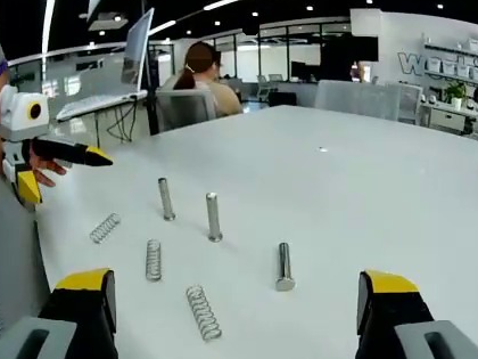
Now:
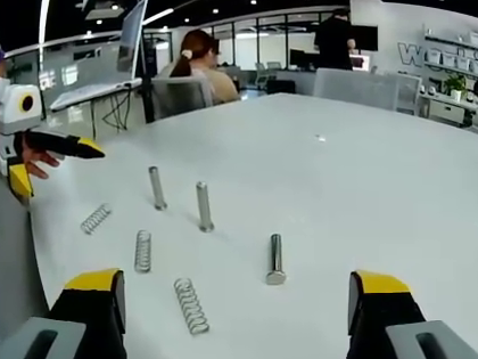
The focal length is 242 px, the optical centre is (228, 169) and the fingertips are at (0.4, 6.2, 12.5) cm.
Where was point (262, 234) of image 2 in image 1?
[270, 242]
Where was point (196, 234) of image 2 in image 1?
[205, 243]
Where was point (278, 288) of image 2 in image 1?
[287, 294]
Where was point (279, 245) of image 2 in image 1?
[287, 253]
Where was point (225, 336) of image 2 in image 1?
[236, 342]
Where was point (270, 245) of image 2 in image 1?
[278, 253]
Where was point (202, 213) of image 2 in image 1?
[211, 223]
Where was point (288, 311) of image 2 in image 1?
[297, 316]
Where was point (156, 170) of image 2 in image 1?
[165, 181]
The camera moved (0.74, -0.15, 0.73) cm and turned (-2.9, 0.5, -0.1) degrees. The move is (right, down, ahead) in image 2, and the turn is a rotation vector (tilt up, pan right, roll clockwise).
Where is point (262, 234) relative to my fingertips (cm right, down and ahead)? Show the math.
Same point in image 1: (270, 242)
Lens distortion: small
Corrected for the turn = (270, 242) rotated by (2.9, -0.5, 0.1) degrees = (267, 229)
Disparity in x = 267 − 262 = 5 px, too small to triangulate
Depth ≈ 25.6 cm
Right of the camera ≈ 3.7 cm
Down from the camera ≈ 7.0 cm
From the fingertips = (right, down, depth) − fingertips = (3.7, 7.0, 25.6) − (0.4, 6.2, 12.5) = (3.3, 0.8, 13.1) cm
Between the fingers? no
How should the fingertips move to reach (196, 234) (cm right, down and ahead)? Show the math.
Same point in image 1: (205, 243)
Lens distortion: small
Corrected for the turn = (205, 243) rotated by (2.9, -0.5, 0.1) degrees = (203, 230)
Disparity in x = 203 − 196 = 7 px, too small to triangulate
Depth ≈ 26.2 cm
Right of the camera ≈ -3.6 cm
Down from the camera ≈ 7.2 cm
From the fingertips = (right, down, depth) − fingertips = (-3.6, 7.2, 26.2) − (0.4, 6.2, 12.5) = (-4.0, 1.0, 13.7) cm
Between the fingers? no
